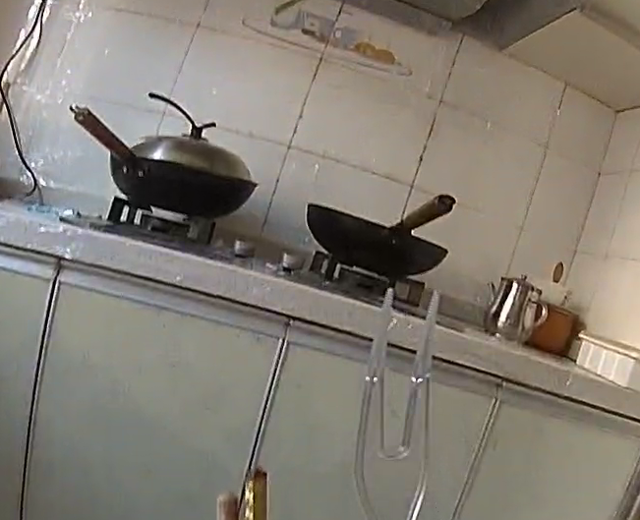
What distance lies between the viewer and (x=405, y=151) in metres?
1.55

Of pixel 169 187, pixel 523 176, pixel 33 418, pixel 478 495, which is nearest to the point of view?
pixel 33 418

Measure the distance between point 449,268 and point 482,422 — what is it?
61.7cm

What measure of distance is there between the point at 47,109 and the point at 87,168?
0.663 ft

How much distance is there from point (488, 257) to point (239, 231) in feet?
2.14

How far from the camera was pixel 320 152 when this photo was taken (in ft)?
5.00

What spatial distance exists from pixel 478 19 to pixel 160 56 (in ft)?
2.64

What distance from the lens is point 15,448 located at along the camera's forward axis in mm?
916

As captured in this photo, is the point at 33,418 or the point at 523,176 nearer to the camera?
the point at 33,418

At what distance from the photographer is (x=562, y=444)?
104.5 cm

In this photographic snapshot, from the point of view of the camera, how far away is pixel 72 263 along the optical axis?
0.92 metres

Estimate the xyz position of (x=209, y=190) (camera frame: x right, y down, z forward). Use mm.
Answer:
(-218, -144, 1194)

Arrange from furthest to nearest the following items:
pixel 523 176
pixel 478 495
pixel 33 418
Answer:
pixel 523 176 → pixel 478 495 → pixel 33 418

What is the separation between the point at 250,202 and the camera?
4.941 feet

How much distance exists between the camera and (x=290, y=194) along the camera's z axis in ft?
4.99

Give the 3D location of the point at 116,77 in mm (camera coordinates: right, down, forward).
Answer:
(-514, -486, 1441)

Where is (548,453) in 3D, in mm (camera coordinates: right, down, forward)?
(431, 355, 1043)

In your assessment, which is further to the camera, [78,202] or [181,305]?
[78,202]

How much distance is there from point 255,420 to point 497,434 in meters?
0.44

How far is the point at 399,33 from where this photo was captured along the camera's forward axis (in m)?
1.53

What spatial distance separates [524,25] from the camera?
1.39 meters

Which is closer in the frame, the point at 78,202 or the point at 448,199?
the point at 448,199

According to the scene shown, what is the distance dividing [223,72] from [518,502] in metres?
1.21
